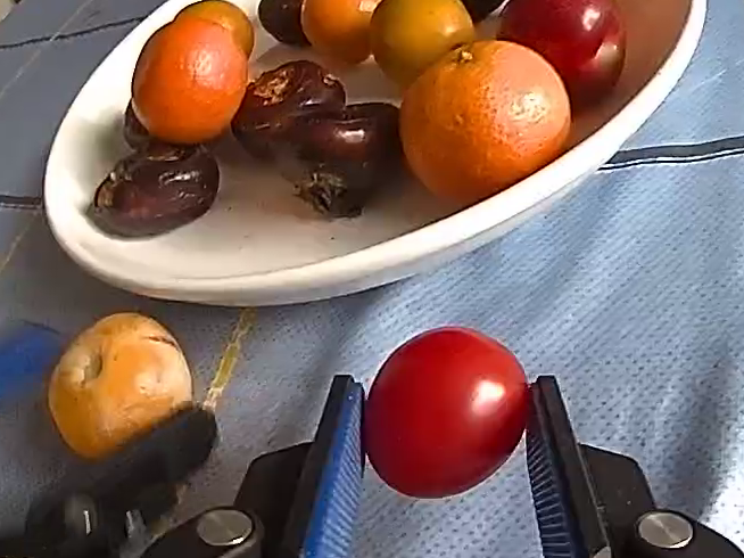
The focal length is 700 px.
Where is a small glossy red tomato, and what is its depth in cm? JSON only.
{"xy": [445, 408], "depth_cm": 11.6}
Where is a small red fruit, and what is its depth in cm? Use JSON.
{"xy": [565, 17], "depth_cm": 19.7}
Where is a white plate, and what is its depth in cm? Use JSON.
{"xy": [262, 243], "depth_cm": 21.7}
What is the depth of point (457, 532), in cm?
14.7
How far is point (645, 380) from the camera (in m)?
0.160
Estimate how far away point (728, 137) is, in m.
0.205
